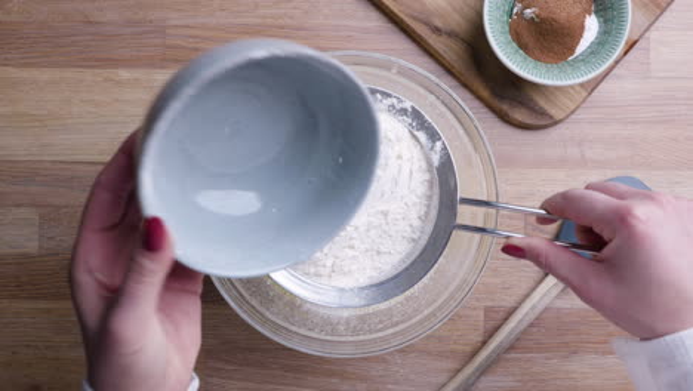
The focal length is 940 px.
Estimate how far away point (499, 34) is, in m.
0.688
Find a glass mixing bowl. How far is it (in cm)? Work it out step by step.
Location: (422, 295)
Edge pixels: (322, 354), (467, 108)
Size in the image = sqrt((467 - 322)^2 + (354 - 108)^2) = 286 px
Actual size: about 20.9 cm
Depth = focal length * actual size / size in the image = 940 * 20.9 / 286 = 68.7 cm
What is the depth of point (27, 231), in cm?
70.5
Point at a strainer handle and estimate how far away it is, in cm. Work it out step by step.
Location: (513, 234)
Edge pixels: (459, 203), (600, 248)
Size in the image = sqrt((600 - 459)^2 + (248 - 203)^2) = 148 px
Actual size: about 9.9 cm
Depth = focal length * actual size / size in the image = 940 * 9.9 / 148 = 62.9 cm
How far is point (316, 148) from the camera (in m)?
0.569
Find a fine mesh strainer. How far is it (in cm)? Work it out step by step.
Location: (428, 236)
Edge pixels: (322, 304), (455, 182)
Size in the image = sqrt((455 - 322)^2 + (304 - 182)^2) = 180 px
Actual size: about 12.7 cm
Depth = focal length * actual size / size in the image = 940 * 12.7 / 180 = 66.3 cm
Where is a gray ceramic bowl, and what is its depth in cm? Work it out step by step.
Location: (256, 156)
Edge pixels: (171, 233), (351, 73)
Size in the image = sqrt((351 - 171)^2 + (233 - 73)^2) = 241 px
Actual size: about 14.0 cm
Depth = focal length * actual size / size in the image = 940 * 14.0 / 241 = 54.6 cm
